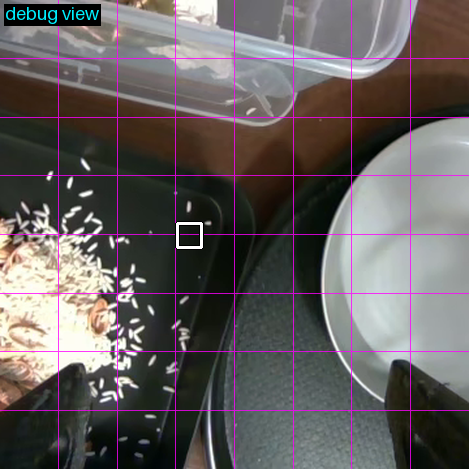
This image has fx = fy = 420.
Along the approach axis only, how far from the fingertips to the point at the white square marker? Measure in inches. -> 5.9
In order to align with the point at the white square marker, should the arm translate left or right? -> left
